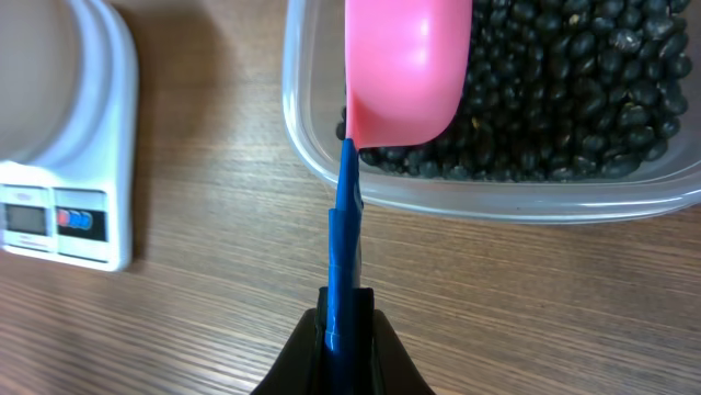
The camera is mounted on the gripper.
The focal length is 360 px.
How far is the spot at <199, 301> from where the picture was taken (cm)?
25.4
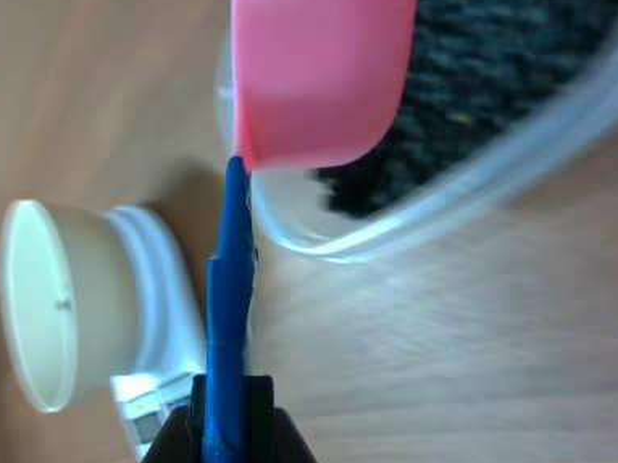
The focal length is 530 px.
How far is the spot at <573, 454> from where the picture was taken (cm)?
21.9
